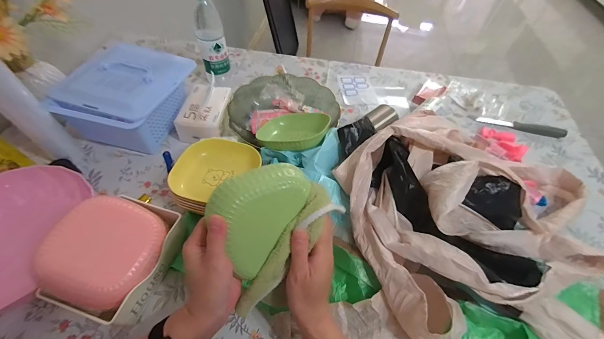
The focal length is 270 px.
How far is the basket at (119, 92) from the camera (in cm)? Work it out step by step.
Edge pixels: (48, 93), (173, 126)
Real size ≈ 27.1 cm
Size in the image = √((173 - 48)² + (126 - 93)²) = 129 px
Depth = focal length × real size / size in the image = 270 × 27.1 / 129 = 56.7 cm
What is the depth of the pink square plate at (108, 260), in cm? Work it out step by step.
Edge pixels: (124, 198), (73, 305)
Real size ≈ 15.9 cm
Size in the image = √((124 - 73)² + (305 - 198)²) = 119 px
Depth = focal length × real size / size in the image = 270 × 15.9 / 119 = 36.1 cm
